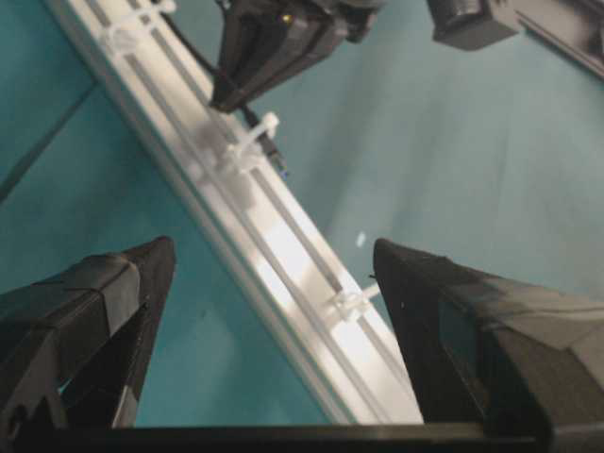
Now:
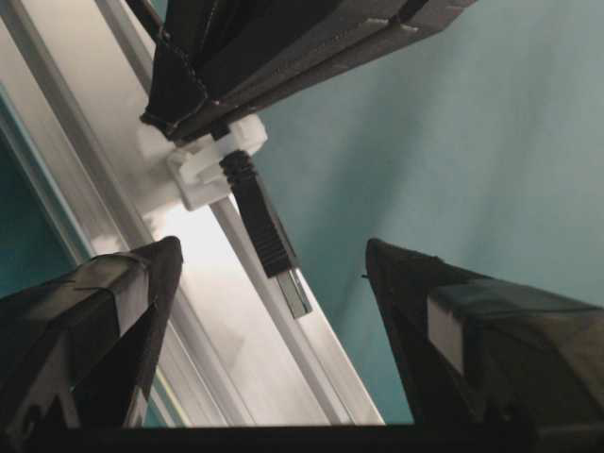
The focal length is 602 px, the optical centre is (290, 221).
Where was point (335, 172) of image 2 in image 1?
[313, 168]
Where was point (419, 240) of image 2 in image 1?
[365, 203]
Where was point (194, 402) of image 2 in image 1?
[251, 253]
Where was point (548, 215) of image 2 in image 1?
[447, 193]
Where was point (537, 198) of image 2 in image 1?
[438, 184]
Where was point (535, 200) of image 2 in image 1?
[437, 185]
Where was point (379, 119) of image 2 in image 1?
[336, 141]
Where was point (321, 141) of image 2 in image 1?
[303, 152]
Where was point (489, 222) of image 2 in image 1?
[408, 195]
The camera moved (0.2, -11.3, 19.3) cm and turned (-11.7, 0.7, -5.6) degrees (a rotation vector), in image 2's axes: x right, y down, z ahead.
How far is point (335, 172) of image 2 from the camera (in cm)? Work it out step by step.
Same point in image 1: (313, 168)
Lens distortion: small
Without the rotation = (313, 168) rotated by (11.7, -0.7, 5.6) degrees = (318, 43)
Shift in y = 43 - 172 = -129 px
Pixels from centre = 43 - 221 = -178 px
Depth = (focal length * move down - pixels from centre * move ahead) / shift = (602 * (-11.3) - (-178) * 19.3) / (-129) = (-6802.6 - (-3435.4)) / (-129) = -3367.2 / (-129) = 26.1 cm
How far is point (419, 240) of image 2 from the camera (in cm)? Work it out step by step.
Same point in image 1: (365, 203)
Lens distortion: small
Without the rotation = (365, 203) rotated by (11.7, -0.7, 5.6) degrees = (367, 85)
Shift in y = 85 - 240 = -155 px
Pixels from centre = 85 - 221 = -136 px
Depth = (focal length * move down - pixels from centre * move ahead) / shift = (602 * (-11.3) - (-136) * 19.3) / (-155) = (-6802.6 - (-2624.8)) / (-155) = -4177.8 / (-155) = 27.0 cm
